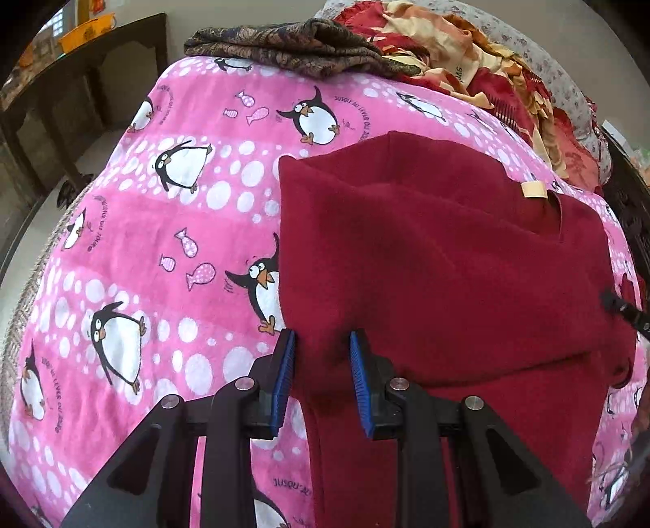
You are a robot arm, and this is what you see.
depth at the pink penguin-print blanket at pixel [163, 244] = 14.1 cm.
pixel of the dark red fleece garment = [447, 260]
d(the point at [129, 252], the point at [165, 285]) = 4.2 cm.
